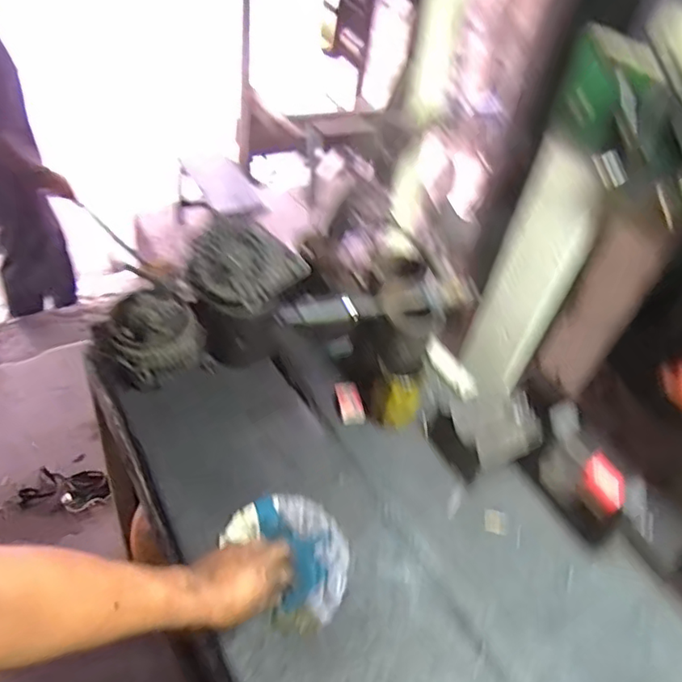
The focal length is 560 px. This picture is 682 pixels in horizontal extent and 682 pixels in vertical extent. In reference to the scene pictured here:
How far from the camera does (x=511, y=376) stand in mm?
1138

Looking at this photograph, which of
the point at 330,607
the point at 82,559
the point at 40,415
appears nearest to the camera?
the point at 82,559

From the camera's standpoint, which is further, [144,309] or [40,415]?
[40,415]

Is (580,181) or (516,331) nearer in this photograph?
(580,181)

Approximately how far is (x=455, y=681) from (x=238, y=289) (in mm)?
644

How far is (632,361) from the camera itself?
1.523 m

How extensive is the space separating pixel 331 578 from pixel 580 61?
817 millimetres

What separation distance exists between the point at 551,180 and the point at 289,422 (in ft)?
1.886

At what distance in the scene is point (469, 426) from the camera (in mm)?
864

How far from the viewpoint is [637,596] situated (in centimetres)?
75.1

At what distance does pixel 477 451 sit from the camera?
2.784 ft

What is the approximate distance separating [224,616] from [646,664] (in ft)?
1.788

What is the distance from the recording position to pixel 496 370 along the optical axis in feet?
3.681

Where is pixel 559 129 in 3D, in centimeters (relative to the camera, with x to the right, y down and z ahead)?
(33.5, -31.6, 90.2)

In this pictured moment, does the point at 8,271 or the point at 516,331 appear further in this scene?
the point at 8,271

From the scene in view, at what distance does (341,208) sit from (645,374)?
3.322 ft

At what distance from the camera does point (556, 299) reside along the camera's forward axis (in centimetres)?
103.1

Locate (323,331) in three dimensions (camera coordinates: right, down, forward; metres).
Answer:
(-0.031, -0.011, 1.037)

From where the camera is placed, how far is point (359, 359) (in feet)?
3.329

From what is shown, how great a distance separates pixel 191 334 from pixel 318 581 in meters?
0.439

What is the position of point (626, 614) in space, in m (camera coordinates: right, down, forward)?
(0.392, 0.377, 0.730)

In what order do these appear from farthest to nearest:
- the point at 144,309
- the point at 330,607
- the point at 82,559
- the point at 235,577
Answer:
the point at 144,309 > the point at 330,607 > the point at 235,577 > the point at 82,559

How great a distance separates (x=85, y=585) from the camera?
477 mm
